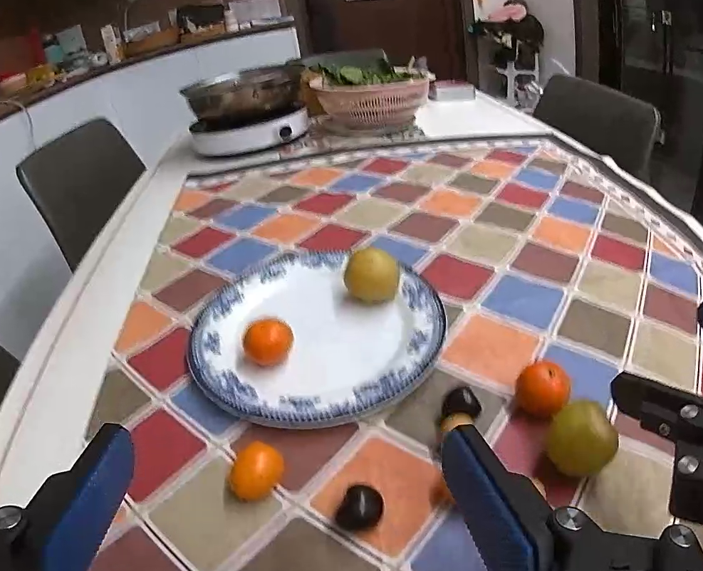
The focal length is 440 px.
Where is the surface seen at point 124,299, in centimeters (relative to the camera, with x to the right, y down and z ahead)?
(-25.4, 1.3, 44.5)

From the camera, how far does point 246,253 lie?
49.8 centimetres

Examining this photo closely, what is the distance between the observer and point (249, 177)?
707mm

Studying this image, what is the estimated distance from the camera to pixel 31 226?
3.316 feet

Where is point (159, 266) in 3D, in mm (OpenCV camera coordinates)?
(-231, -25, 496)

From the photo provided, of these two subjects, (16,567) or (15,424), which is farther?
(15,424)

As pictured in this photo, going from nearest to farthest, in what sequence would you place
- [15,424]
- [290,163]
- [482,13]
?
1. [15,424]
2. [290,163]
3. [482,13]

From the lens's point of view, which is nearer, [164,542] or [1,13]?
[164,542]

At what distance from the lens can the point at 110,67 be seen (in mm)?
1581

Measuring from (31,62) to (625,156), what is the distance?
2.381 meters

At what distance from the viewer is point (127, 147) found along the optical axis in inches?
37.68

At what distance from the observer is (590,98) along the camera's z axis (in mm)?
780

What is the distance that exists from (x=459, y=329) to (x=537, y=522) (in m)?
0.295

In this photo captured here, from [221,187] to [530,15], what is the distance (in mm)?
2037

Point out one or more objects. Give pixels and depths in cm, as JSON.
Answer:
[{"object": "blue-rimmed white plate", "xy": [329, 391], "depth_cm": 31.3}, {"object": "green pear", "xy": [582, 437], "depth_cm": 22.0}, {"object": "pot", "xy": [251, 112], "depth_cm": 78.0}, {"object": "yellow-green pear", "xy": [370, 273], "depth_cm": 37.2}]

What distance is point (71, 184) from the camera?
0.762 m

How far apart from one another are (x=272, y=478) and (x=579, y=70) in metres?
2.085

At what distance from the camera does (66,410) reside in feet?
1.022
